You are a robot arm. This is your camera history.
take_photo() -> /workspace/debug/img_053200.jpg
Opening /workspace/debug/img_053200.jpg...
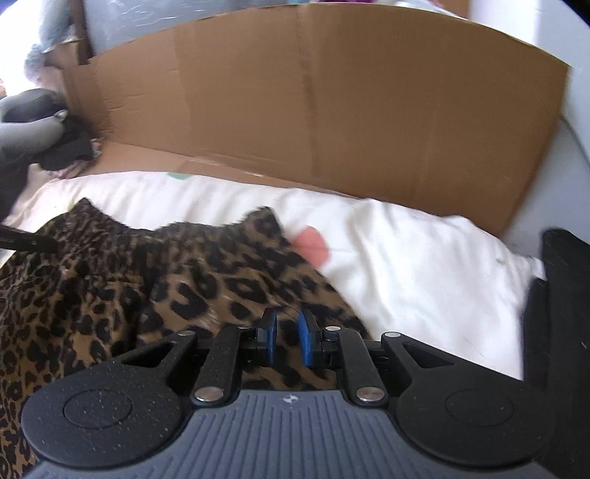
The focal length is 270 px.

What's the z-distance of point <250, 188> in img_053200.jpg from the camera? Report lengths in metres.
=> 0.308 m
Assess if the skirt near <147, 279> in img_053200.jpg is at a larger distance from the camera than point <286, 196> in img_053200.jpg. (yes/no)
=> no
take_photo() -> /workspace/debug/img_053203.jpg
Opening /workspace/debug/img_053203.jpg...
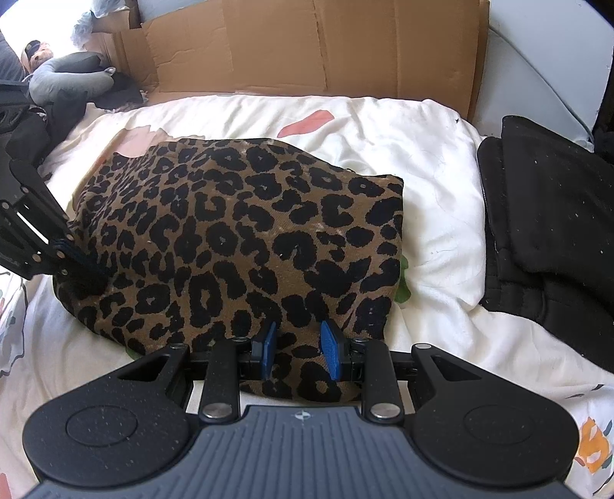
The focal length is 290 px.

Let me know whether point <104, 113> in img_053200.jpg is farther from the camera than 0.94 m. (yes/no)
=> no
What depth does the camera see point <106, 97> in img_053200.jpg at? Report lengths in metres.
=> 0.446 m
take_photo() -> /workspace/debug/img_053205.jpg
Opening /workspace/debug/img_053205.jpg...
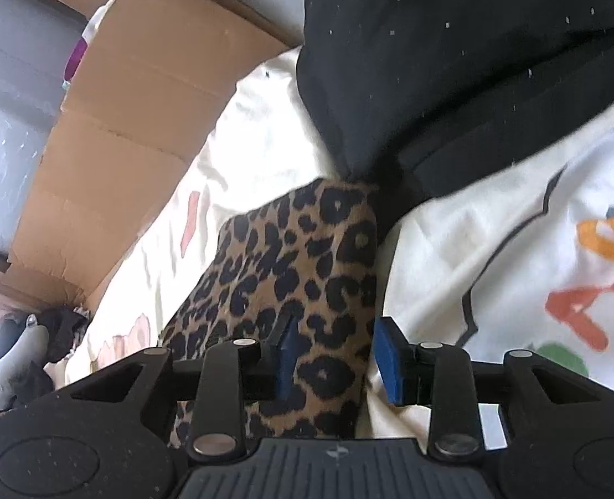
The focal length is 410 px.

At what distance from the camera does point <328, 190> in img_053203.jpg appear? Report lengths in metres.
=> 0.201 m
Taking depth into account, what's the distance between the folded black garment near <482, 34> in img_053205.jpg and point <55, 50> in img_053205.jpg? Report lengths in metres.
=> 0.744 m
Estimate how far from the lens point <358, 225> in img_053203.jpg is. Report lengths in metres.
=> 0.184 m
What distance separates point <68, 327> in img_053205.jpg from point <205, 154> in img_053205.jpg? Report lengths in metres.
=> 0.612 m
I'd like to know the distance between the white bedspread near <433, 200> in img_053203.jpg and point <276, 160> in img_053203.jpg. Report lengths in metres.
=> 0.136 m
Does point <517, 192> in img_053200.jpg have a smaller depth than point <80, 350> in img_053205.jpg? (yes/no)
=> yes
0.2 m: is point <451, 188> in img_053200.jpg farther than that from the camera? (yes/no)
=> yes
